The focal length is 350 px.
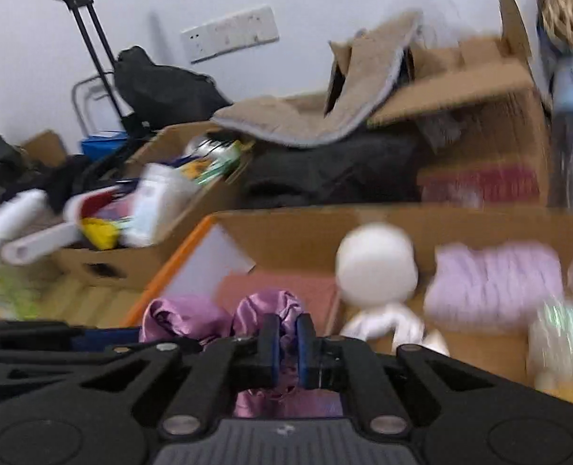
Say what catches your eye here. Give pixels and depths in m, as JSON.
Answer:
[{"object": "white round-headed soft toy", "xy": [376, 276], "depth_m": 0.247}]

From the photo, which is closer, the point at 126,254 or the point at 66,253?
the point at 126,254

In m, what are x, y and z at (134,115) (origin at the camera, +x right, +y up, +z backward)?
(-0.338, 0.262, -0.701)

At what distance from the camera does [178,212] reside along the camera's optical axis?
1.103 feet

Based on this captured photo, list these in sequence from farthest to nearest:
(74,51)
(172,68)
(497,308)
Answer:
1. (74,51)
2. (172,68)
3. (497,308)

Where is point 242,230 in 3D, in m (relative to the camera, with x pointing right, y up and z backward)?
(-0.040, 0.002, -0.318)

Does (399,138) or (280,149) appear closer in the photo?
(399,138)

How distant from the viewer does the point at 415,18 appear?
0.433m

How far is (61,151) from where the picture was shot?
118.4 centimetres

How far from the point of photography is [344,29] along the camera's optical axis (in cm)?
67.3

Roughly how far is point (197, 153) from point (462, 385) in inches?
21.36

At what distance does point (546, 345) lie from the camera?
15.8 centimetres

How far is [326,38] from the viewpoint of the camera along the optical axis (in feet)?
2.291

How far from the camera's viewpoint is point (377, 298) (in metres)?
0.250

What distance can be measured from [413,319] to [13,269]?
0.487m

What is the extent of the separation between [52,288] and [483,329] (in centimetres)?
53.8

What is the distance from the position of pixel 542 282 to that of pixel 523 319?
0.028 metres

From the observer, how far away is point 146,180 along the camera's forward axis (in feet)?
1.065
